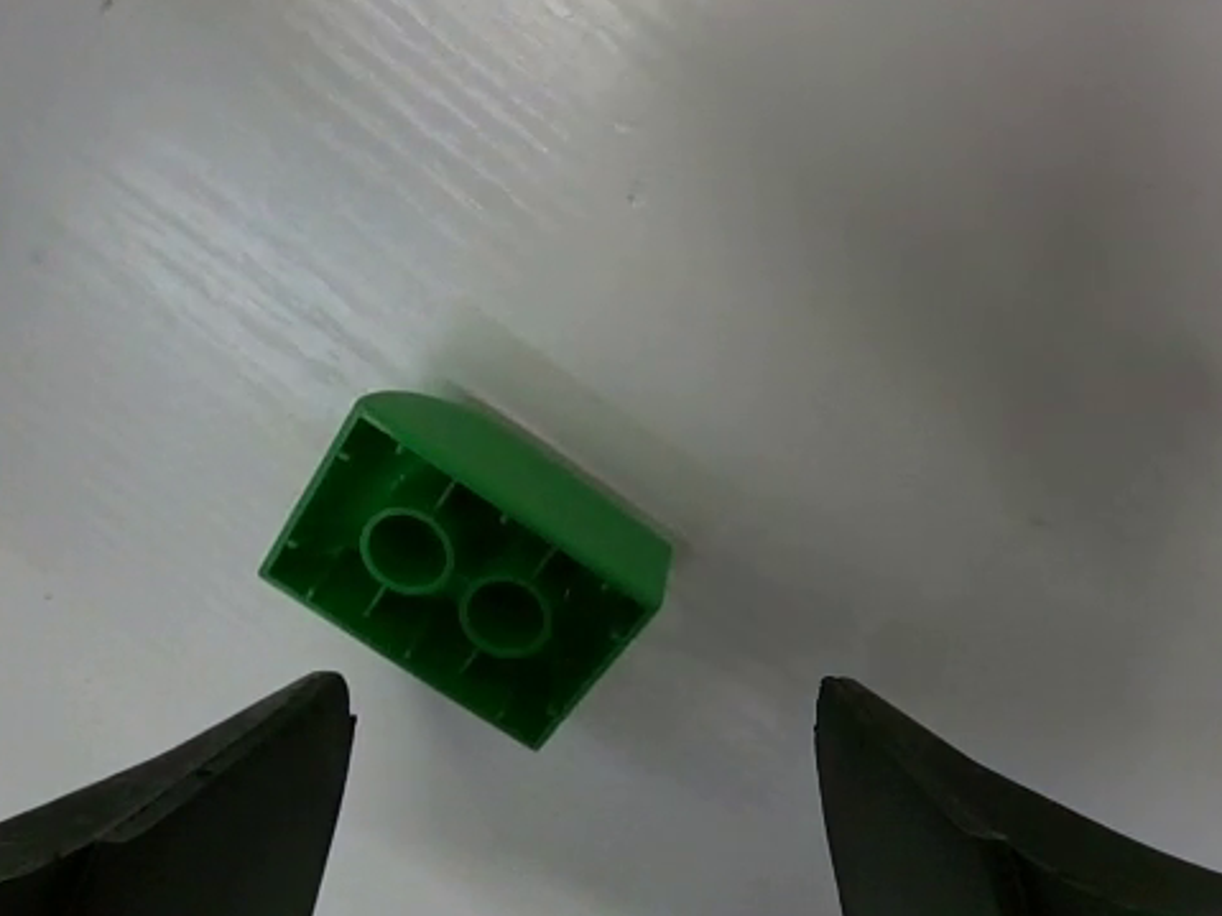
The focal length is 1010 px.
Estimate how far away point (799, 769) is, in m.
0.168
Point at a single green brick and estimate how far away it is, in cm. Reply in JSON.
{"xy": [468, 565], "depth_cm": 13.4}
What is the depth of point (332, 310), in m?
0.142
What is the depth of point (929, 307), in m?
0.131
